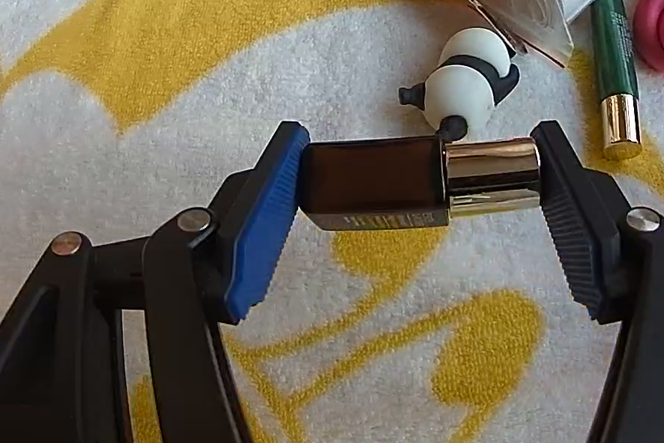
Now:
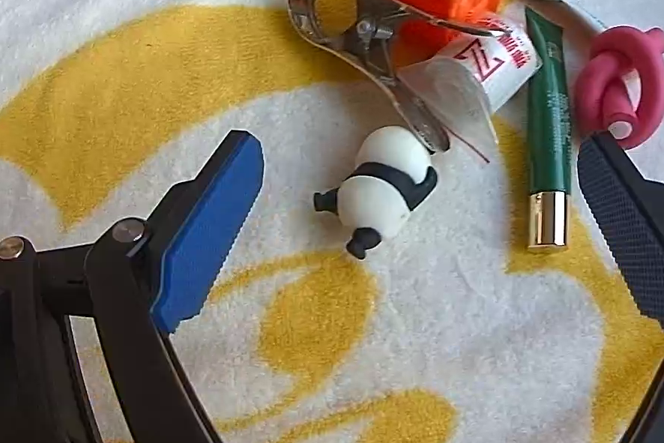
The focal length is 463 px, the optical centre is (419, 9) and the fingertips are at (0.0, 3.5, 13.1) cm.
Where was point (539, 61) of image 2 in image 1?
out of view
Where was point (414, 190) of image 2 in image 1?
[500, 82]
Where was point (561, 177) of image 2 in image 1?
[630, 83]
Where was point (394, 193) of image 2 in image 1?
[482, 82]
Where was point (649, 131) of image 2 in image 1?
out of view
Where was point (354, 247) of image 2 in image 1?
[442, 136]
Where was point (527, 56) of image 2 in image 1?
out of view
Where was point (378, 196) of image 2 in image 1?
[467, 86]
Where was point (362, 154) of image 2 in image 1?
[447, 51]
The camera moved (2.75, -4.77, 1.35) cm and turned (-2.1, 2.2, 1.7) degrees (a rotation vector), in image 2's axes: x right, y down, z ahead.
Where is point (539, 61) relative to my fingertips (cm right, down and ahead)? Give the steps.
Same point in image 1: out of view, so can't triangulate
Depth ≈ 21.1 cm
Right of the camera = (x - centre x) * depth / focal length = (539 - 419) * 21.1 / 463 = 5.5 cm
Down from the camera = (y - centre y) * depth / focal length = (61 - 9) * 21.1 / 463 = 2.4 cm
Offset = (right, down, depth) - fingertips = (5.5, 2.4, 21.1) - (0.0, 3.5, 13.1) = (5.5, -1.1, 8.0) cm
Between the fingers? no
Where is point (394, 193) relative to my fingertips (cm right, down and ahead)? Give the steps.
Same point in image 1: (482, 82)
Lens distortion: too large to triangulate
Depth ≈ 16.1 cm
Right of the camera ≈ -0.9 cm
Down from the camera ≈ 6.8 cm
Offset = (right, down, depth) - fingertips = (-0.9, 6.8, 16.1) - (0.0, 3.5, 13.1) = (-0.9, 3.3, 3.0) cm
Between the fingers? no
